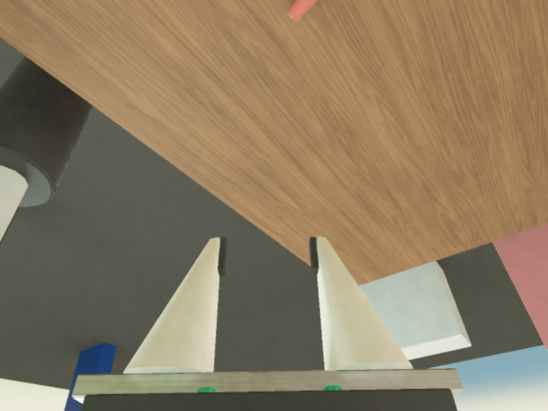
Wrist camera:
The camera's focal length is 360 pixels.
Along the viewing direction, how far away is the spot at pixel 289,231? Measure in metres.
About 0.484 metres.
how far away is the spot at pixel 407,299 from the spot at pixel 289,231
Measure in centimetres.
About 183.2 centimetres.
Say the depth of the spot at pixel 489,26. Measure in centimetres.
About 28.0 centimetres.
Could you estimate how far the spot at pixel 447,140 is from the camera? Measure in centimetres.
About 37.0 centimetres.
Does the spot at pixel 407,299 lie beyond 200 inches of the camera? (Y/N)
N.
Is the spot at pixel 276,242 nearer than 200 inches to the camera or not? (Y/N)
Y.
